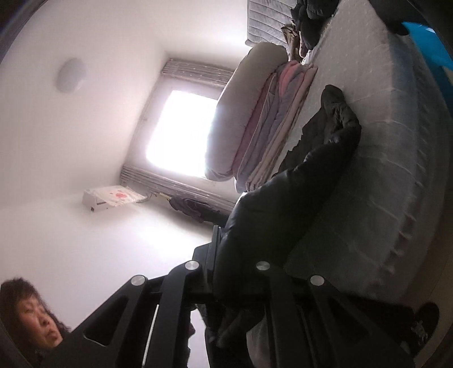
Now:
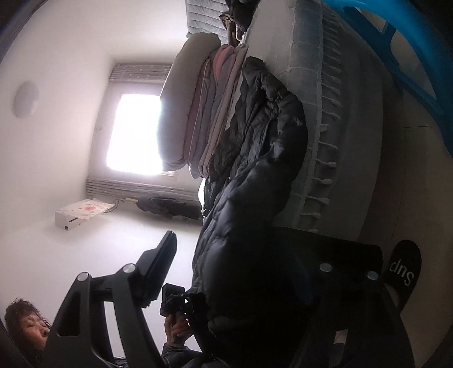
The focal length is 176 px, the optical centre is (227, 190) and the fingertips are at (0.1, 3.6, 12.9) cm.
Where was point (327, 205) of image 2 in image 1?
[391, 273]
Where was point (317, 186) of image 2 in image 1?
[390, 255]
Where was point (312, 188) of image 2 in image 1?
[387, 258]
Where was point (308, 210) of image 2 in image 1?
[377, 277]
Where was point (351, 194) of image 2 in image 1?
[411, 263]
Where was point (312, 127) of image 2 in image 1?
[402, 196]
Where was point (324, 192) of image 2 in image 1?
[393, 261]
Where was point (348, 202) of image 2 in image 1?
[406, 271]
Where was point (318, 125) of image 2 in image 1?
[408, 196]
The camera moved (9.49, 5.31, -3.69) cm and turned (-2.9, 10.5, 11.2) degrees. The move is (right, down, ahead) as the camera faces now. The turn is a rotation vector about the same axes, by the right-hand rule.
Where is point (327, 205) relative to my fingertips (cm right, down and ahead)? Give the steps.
Same point in image 1: (391, 273)
Lens distortion: too large to triangulate
Depth ≈ 26.0 cm
Right of the camera ≈ 16.7 cm
Down from the camera ≈ 2.6 cm
Offset = (right, down, depth) − fingertips = (16.7, 2.6, 26.0) − (0.1, 3.6, 12.9) = (16.6, -1.0, 13.1) cm
Would the fingertips close on that exact spot? no
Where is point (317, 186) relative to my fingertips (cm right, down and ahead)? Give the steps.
Same point in image 1: (390, 255)
Lens distortion: too large to triangulate
Depth ≈ 25.2 cm
Right of the camera ≈ 14.1 cm
Down from the camera ≈ -0.6 cm
Offset = (right, down, depth) − fingertips = (14.1, -0.6, 25.2) − (0.1, 3.6, 12.9) = (14.0, -4.2, 12.3) cm
Would the fingertips close on that exact spot? no
